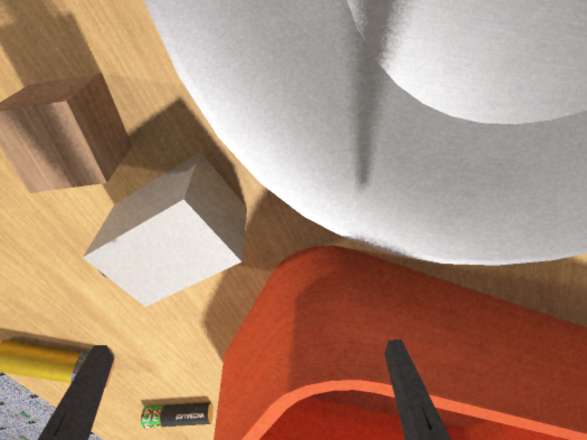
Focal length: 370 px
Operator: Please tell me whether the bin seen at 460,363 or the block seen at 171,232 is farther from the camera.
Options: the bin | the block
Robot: the bin
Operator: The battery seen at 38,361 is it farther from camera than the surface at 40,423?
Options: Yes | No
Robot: No
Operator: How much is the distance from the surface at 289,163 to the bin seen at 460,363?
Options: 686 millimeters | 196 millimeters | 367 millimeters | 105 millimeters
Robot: 105 millimeters
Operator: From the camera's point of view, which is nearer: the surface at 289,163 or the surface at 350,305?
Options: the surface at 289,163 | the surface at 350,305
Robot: the surface at 289,163
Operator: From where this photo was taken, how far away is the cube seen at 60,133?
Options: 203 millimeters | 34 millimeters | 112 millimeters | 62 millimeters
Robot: 112 millimeters
